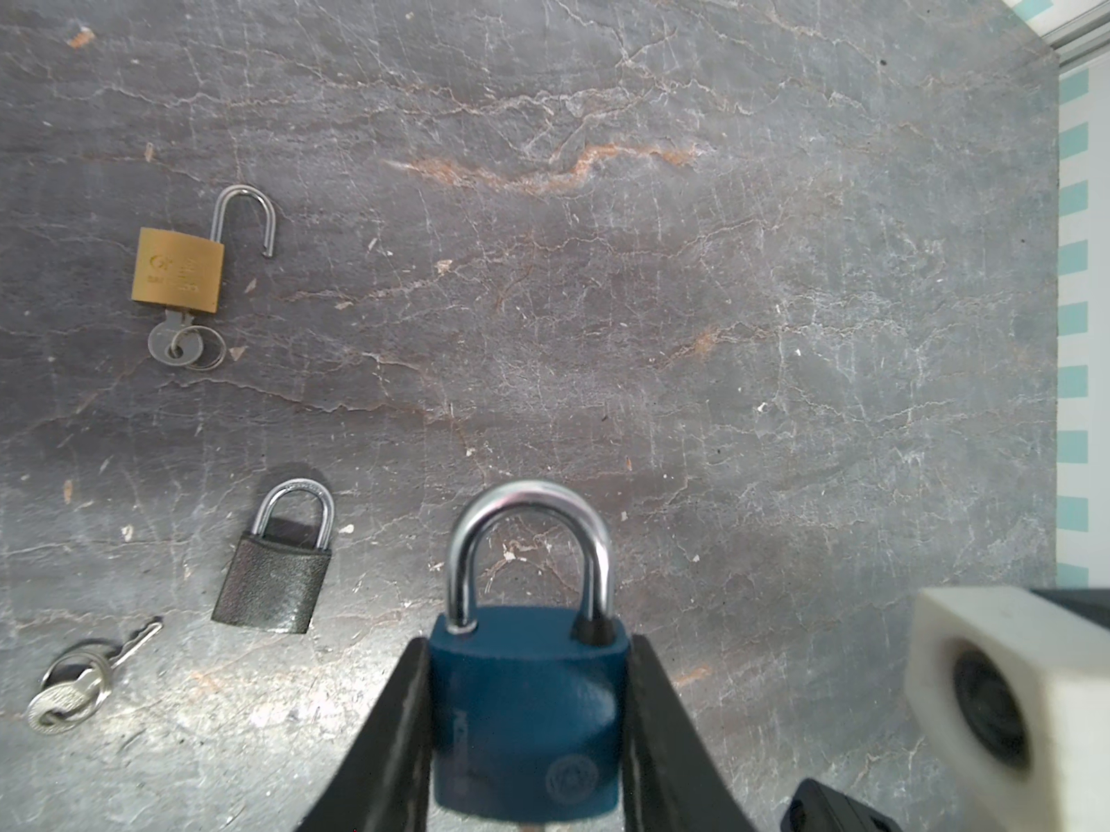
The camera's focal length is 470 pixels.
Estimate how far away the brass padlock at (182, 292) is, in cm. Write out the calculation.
Real size ≈ 6.6 cm
Edge pixels: (152, 355), (234, 185)
Size in pixels = sqrt((234 - 152)^2 + (355 - 185)^2) = 189 px
Depth = focal length * real size / size in pixels = 470 * 6.6 / 189 = 16.4 cm
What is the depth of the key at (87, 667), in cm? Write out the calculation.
Real size ≈ 1.8 cm
Edge pixels: (68, 652), (112, 687)
Size in pixels = sqrt((112 - 68)^2 + (687 - 652)^2) = 56 px
Depth = focal length * real size / size in pixels = 470 * 1.8 / 56 = 15.1 cm
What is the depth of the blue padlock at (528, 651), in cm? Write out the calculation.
Real size ≈ 3.6 cm
Edge pixels: (429, 644), (625, 659)
Size in pixels = sqrt((625 - 429)^2 + (659 - 644)^2) = 197 px
Depth = focal length * real size / size in pixels = 470 * 3.6 / 197 = 8.6 cm
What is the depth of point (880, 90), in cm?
34.5
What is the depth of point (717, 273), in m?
0.273
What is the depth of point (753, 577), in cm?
27.1
